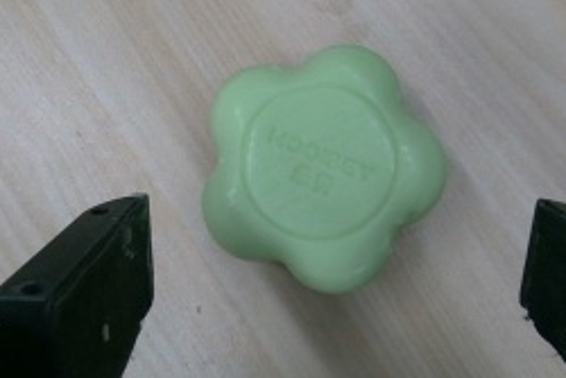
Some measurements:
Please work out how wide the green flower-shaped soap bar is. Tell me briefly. Somewhere near 0.055 meters.
